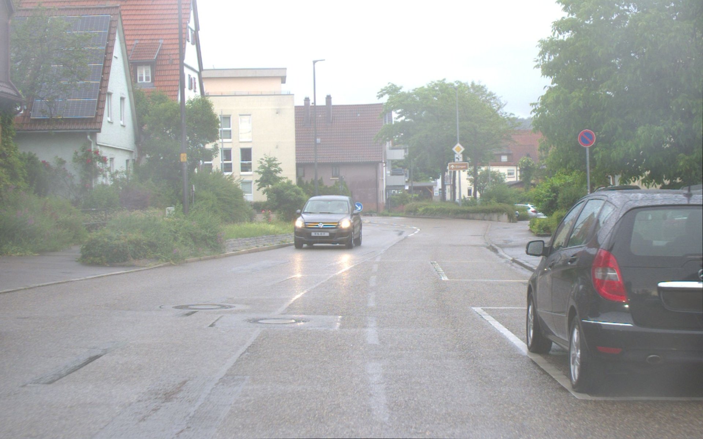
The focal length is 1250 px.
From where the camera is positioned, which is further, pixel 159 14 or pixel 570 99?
pixel 159 14

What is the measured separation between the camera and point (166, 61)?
207ft

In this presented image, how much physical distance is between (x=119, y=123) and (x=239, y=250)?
16.4m

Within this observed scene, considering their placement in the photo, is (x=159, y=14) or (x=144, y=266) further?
(x=159, y=14)

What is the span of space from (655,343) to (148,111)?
45.7 m

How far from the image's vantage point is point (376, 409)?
9028 millimetres

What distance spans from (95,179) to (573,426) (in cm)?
3797

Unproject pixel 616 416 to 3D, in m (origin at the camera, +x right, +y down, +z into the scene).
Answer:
(1.94, 1.45, 9.09)

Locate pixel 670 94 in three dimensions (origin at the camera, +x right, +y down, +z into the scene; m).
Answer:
(9.07, -3.39, 35.39)

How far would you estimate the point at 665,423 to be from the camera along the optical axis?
9.07 m

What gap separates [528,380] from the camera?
1053 cm

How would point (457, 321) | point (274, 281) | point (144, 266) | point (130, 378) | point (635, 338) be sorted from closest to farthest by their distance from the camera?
1. point (635, 338)
2. point (130, 378)
3. point (457, 321)
4. point (274, 281)
5. point (144, 266)

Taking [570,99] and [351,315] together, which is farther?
[570,99]

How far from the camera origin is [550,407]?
914 centimetres

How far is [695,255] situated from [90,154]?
3733 cm

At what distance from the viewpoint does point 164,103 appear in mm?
51124

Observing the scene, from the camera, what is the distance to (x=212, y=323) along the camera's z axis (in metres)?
14.7

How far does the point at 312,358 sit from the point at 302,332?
2333 mm

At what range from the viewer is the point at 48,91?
37.2 meters

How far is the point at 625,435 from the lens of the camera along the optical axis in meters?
8.87

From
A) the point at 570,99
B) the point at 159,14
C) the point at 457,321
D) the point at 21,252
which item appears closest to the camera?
the point at 457,321

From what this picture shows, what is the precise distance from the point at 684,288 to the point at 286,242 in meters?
29.1

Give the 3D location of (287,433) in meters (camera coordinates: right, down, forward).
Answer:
(-0.40, 1.42, 8.17)
